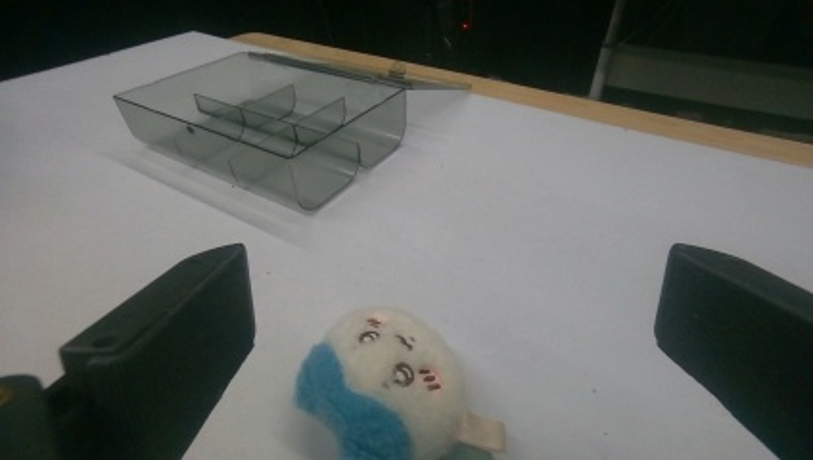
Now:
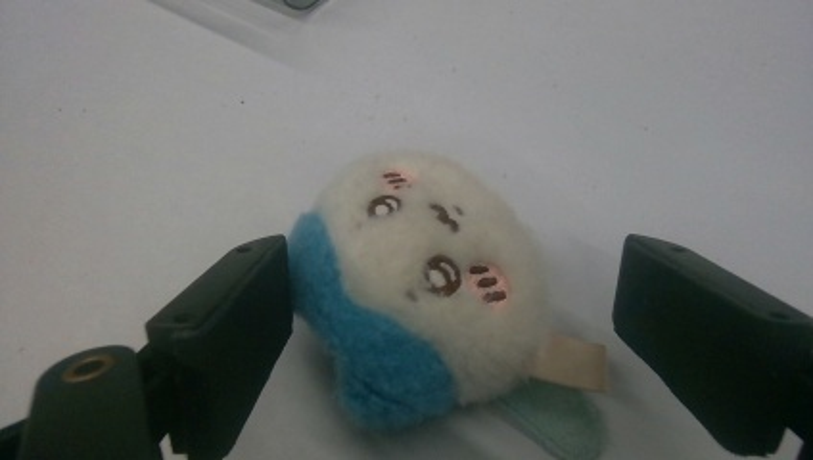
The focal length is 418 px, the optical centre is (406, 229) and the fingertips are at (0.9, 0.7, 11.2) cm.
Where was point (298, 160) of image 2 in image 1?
[306, 313]
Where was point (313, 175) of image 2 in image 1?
[317, 323]
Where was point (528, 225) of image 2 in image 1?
[454, 348]
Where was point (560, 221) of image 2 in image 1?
[481, 350]
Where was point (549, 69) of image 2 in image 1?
[477, 249]
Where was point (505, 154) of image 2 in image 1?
[446, 306]
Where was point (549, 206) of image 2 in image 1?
[474, 340]
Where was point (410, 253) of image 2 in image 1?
[385, 361]
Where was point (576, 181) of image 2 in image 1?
[493, 323]
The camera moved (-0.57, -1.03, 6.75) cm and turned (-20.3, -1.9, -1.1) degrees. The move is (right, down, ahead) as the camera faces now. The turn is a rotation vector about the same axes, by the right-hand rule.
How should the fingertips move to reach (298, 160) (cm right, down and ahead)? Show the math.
Same point in image 1: (306, 313)
Lens distortion: small
With the camera's turn undone = (306, 313) rotated by (20.3, 1.9, 1.1) degrees = (321, 161)
Shift in x = 321 − 298 = 23 px
Pixels from centre = 321 − 406 = -85 px
Depth = (focal length × move right − pixels from centre × move ahead) ÷ shift = (418 × (-0.57) − (-85) × 6.75) ÷ 23 = (-238.26 − (-573.75)) ÷ 23 = 335.49 ÷ 23 = 14.6 cm
Right of the camera = (x − centre x) × depth ÷ focal length = (298 − 406) × 14.6 ÷ 418 = -3.8 cm
Down from the camera = (y − centre y) × depth ÷ focal length = (160 − 229) × 14.6 ÷ 418 = -2.4 cm
From the fingertips = (right, down, depth) − fingertips = (-3.8, -2.4, 14.6) − (0.9, 0.7, 11.2) = (-4.7, -3.1, 3.4) cm
Would closing now pinch that exact spot? no
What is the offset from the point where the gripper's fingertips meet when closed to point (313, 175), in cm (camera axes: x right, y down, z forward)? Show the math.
Same point in image 1: (317, 323)
Lens distortion: small
With the camera's turn undone = (317, 323) rotated by (20.3, 1.9, 1.1) degrees = (332, 171)
Shift in x = 332 − 313 = 19 px
Pixels from centre = 332 − 406 = -74 px
Depth = (focal length × move right − pixels from centre × move ahead) ÷ shift = (418 × (-0.57) − (-74) × 6.75) ÷ 19 = (-238.26 − (-499.5)) ÷ 19 = 261.24 ÷ 19 = 13.7 cm
Right of the camera = (x − centre x) × depth ÷ focal length = (313 − 406) × 13.7 ÷ 418 = -3.0 cm
Down from the camera = (y − centre y) × depth ÷ focal length = (175 − 229) × 13.7 ÷ 418 = -1.8 cm
From the fingertips = (right, down, depth) − fingertips = (-3.0, -1.8, 13.7) − (0.9, 0.7, 11.2) = (-3.9, -2.5, 2.5) cm
Would closing now pinch that exact spot? no
